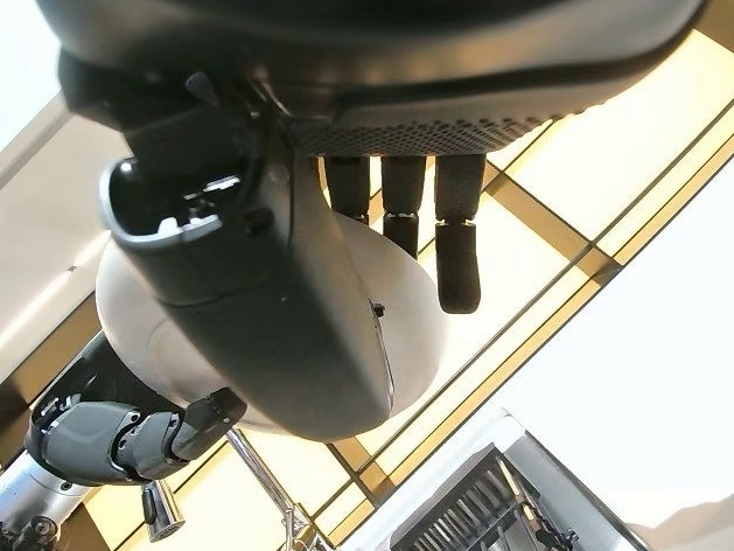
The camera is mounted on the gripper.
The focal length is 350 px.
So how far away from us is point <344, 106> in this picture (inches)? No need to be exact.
2 inches
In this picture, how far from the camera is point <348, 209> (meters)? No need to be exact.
0.14 meters
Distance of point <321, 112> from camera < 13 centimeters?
Yes
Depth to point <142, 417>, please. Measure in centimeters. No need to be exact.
21 centimeters
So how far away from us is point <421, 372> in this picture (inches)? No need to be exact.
5 inches
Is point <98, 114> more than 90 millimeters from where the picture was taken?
No
